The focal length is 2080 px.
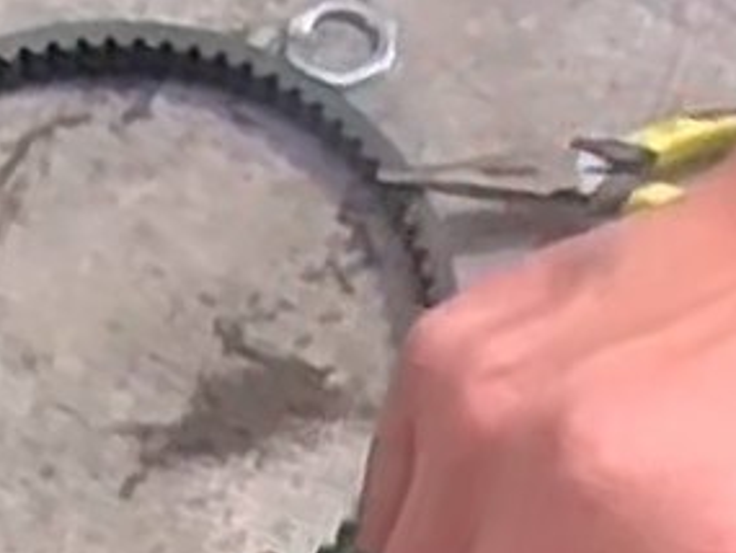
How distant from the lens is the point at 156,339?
2.166ft

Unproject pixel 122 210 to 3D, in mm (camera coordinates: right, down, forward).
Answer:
(-81, -22, 687)

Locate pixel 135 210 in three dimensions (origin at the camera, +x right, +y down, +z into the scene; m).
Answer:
(-0.077, -0.022, 0.688)

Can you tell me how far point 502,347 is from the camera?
1.035 ft

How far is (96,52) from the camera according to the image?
708mm

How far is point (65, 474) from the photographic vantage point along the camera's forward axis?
633mm

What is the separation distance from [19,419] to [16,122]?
115mm

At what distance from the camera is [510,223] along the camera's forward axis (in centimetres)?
67.0

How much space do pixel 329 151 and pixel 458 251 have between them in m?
0.060

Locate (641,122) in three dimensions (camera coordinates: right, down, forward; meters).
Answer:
(0.089, -0.050, 0.691)

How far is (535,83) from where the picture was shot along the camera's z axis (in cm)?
71.7

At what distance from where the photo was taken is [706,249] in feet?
1.049

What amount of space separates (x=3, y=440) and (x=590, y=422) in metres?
0.376

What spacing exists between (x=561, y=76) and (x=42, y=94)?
17.8 centimetres

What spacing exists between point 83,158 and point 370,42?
0.111 m

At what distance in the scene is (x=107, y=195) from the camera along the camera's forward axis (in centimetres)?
69.0

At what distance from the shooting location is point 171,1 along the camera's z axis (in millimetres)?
732
